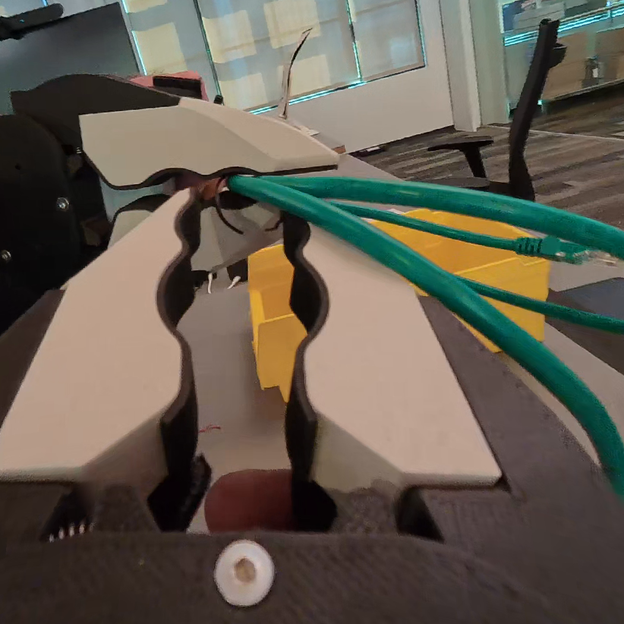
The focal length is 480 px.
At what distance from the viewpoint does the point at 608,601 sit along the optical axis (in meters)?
0.06

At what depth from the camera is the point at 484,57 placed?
4.83 m

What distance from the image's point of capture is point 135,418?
69 mm

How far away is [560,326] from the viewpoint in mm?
541

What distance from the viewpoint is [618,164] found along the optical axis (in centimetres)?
319.0

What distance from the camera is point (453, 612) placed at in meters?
0.05

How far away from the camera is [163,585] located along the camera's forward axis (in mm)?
51

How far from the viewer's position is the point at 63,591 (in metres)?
0.05

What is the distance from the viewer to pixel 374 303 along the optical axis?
0.310 ft
